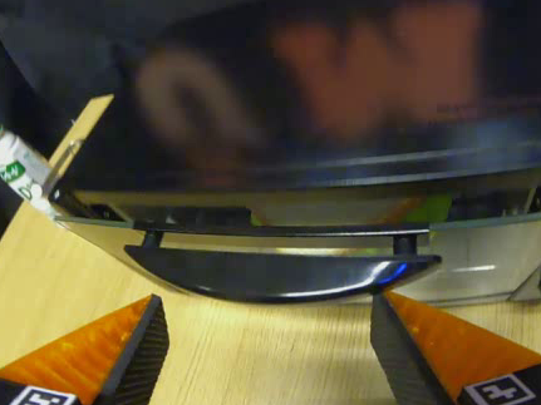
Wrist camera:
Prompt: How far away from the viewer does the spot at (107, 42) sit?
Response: 73.4 cm

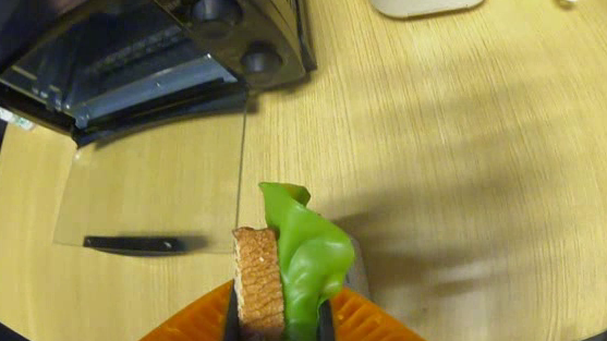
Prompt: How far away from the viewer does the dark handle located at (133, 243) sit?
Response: 29.7 cm

